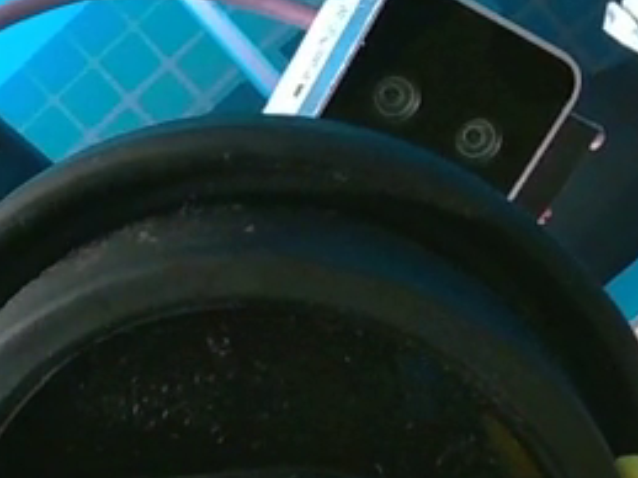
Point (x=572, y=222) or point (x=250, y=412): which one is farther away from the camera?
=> point (x=572, y=222)
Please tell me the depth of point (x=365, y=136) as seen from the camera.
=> about 88 millimeters
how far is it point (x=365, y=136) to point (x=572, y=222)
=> about 675 millimeters
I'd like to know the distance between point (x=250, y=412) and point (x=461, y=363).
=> about 18 millimeters
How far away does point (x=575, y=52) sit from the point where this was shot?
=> about 694 millimeters
